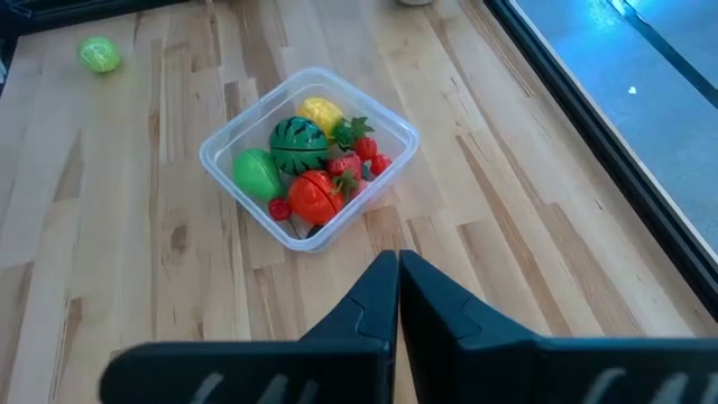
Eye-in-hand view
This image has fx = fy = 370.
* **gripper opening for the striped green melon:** 0.059 meters
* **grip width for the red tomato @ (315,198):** 0.053 meters
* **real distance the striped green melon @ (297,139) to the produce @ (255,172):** 0.056 meters
